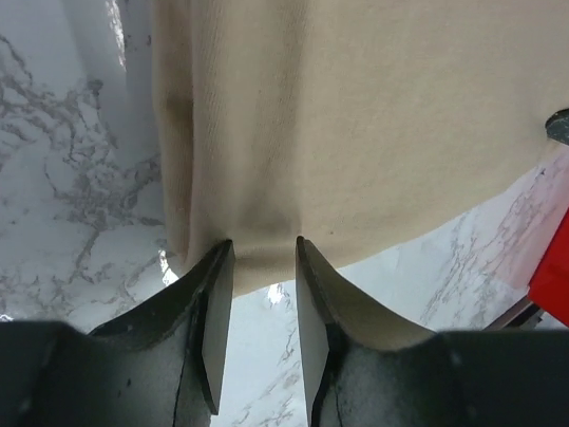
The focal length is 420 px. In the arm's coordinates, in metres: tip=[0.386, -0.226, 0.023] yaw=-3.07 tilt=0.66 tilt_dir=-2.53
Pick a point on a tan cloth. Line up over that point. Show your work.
Tan cloth: pixel (355, 90)
Spot straight below the gripper: (259, 247)
Gap right in the image: about 0.038 m
Gap up in the image: about 0.051 m
Image right, in the arm's axes = (cos(yaw), sin(yaw)) = (cos(-3.07), sin(-3.07)) = (-0.997, -0.072)
Image up, in the arm's axes = (-sin(yaw), cos(yaw)) = (0.072, -0.997)
Move = gap right * image right + gap up * image up = 0.038 * (-0.997, -0.072) + 0.051 * (0.072, -0.997) = (-0.034, -0.054) m
New position = tip + move = (0.386, -0.226) + (-0.034, -0.054) = (0.352, -0.280) m
Distance to move = sqrt((-0.034)^2 + (-0.054)^2) = 0.064 m
Lined up before moving (within 0.02 m)? 0.064 >= 0.02, so no
